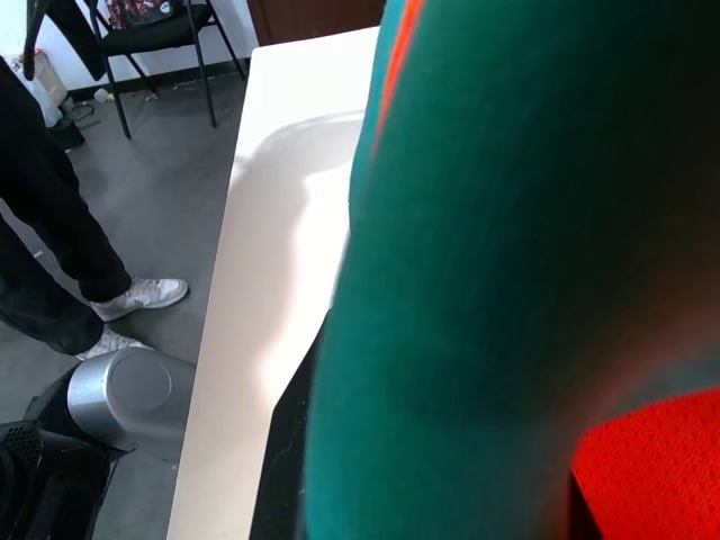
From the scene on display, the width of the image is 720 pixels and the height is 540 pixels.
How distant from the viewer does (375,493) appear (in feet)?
0.206

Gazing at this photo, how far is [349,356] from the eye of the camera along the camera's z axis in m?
0.064

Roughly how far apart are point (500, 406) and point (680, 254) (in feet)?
0.110

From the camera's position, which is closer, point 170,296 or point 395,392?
point 395,392

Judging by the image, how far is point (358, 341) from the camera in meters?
0.063

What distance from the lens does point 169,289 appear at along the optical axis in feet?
3.789

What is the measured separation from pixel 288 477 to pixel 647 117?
6.9 centimetres

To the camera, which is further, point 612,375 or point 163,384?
point 163,384

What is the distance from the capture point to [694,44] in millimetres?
47

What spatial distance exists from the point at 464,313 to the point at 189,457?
243mm

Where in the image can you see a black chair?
(170, 27)

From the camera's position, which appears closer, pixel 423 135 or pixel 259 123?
pixel 423 135

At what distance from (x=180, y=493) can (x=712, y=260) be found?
0.848ft

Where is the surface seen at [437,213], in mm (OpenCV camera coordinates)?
(11, -7, 57)

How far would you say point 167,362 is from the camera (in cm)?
42.6

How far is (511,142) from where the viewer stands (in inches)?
2.12

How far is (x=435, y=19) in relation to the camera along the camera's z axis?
49mm

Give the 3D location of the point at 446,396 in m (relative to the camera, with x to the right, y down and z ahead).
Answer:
(0.013, 0.018, 0.062)
